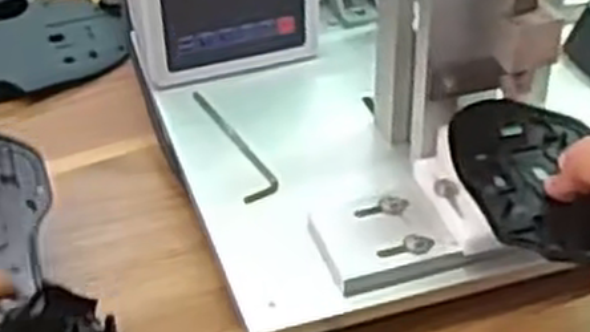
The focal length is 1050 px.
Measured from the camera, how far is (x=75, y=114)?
26.74 inches

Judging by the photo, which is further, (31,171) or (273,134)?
(273,134)

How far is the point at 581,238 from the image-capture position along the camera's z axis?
472 mm

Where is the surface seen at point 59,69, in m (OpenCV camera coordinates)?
(-0.159, -0.065, 0.694)

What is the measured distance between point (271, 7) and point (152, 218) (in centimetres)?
14.7

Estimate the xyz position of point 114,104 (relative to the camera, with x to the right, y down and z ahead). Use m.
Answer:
(-0.120, -0.041, 0.690)

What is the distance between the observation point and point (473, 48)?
52.2 centimetres

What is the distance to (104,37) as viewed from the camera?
717 mm

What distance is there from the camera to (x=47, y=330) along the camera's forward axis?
21.48 inches

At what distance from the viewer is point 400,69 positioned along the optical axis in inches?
21.97

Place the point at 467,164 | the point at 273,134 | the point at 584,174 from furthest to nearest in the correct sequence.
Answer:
1. the point at 273,134
2. the point at 467,164
3. the point at 584,174

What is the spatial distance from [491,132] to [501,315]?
9.1 cm

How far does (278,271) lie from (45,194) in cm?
13.1

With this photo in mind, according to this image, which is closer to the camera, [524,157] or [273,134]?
[524,157]

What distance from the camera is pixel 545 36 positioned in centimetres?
48.1

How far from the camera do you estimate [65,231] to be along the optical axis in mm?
596

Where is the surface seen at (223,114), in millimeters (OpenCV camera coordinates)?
(-43, -31, 627)

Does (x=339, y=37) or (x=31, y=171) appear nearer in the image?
(x=31, y=171)

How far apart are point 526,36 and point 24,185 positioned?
26.8 centimetres

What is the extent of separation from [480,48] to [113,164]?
23.9 centimetres

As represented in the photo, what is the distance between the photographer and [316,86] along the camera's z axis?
2.118ft

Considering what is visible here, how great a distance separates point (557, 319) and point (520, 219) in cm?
7.2

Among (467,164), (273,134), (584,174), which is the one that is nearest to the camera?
(584,174)
